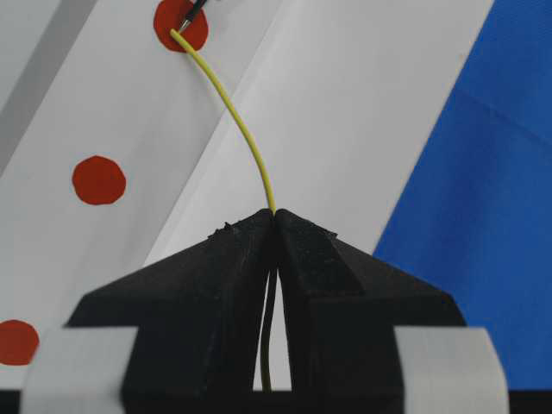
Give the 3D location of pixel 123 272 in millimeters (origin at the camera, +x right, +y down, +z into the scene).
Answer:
(-48, 23, 186)

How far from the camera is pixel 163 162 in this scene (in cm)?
18.5

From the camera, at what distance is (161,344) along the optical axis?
6.7 centimetres

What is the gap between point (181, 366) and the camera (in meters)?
0.064

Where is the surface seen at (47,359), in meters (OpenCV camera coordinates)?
(-0.026, 0.019, 0.065)

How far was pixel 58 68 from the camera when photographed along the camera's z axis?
0.176 m

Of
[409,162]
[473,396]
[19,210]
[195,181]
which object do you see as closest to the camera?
[473,396]

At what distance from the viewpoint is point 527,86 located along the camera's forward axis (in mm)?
245

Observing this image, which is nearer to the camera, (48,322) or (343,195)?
(48,322)

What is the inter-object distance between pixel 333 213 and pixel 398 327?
6.13 inches

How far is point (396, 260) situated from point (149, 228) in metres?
0.111

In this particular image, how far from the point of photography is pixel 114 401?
62 mm

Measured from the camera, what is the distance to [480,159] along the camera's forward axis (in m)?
0.243

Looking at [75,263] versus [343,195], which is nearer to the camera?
[75,263]

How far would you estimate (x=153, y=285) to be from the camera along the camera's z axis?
0.082 meters

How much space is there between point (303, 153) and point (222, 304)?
151mm

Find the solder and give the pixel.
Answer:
(237, 116)

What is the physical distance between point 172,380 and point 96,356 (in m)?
0.010
